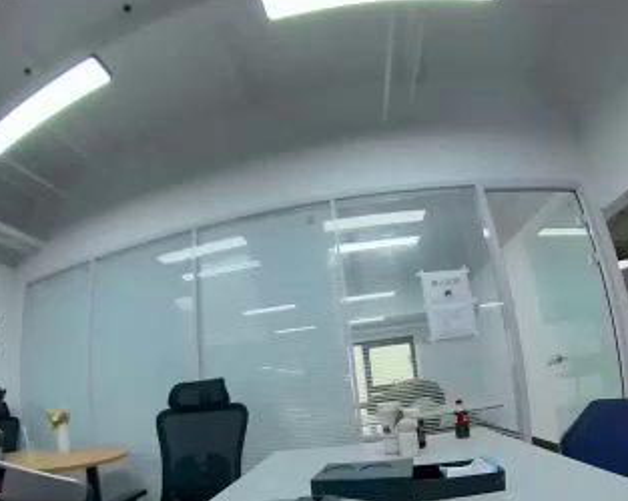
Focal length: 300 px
Point (x=324, y=491) has a depth from the camera of 0.5 metres.
Point (x=159, y=373) has a depth from the camera of 1.9 metres.
Point (x=398, y=225) has a depth from the camera of 2.2 metres.
Point (x=91, y=299) has a depth from the camera of 2.3 metres.
Point (x=382, y=289) has a depth from the camera of 2.0 metres.
Point (x=580, y=471) has a depth from the camera of 0.4 metres.
